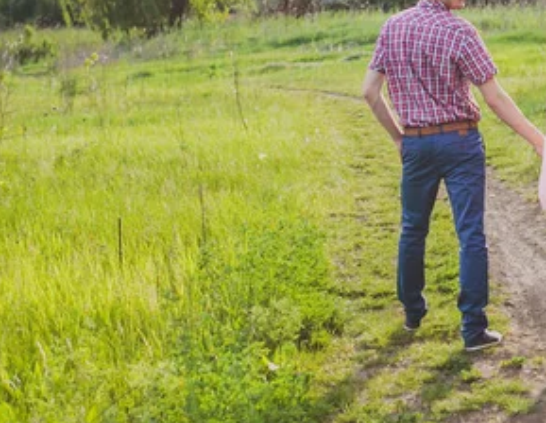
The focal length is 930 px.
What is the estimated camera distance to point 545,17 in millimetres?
35325

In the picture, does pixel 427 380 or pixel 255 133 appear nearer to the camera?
pixel 427 380

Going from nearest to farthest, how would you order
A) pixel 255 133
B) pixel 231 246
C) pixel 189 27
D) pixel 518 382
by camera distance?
pixel 518 382, pixel 231 246, pixel 255 133, pixel 189 27

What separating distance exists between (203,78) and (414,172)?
2121 centimetres

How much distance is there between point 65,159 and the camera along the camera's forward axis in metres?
12.6

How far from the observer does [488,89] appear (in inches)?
222

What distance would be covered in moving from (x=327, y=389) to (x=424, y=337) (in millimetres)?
1012

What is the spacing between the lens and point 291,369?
518 cm

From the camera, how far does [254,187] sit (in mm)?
10225

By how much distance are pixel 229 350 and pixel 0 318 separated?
1618mm

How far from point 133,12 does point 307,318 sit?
41432 mm

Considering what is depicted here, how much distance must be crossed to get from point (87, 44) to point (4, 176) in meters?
31.6

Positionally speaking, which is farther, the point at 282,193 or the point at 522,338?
the point at 282,193

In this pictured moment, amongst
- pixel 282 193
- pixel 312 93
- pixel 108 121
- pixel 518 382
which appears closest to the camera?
pixel 518 382

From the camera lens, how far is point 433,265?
7657mm

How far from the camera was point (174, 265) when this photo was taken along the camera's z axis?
22.6 ft

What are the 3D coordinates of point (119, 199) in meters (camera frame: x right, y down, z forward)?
(-1.54, -0.13, 9.52)

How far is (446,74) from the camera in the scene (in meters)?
5.63

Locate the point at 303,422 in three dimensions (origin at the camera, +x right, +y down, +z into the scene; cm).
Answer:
(16, 106, 479)

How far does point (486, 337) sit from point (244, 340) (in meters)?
1.53

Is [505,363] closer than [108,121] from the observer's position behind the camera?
Yes

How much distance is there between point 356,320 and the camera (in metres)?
6.66

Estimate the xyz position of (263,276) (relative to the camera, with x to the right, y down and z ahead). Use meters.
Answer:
(-0.06, 0.45, 6.53)
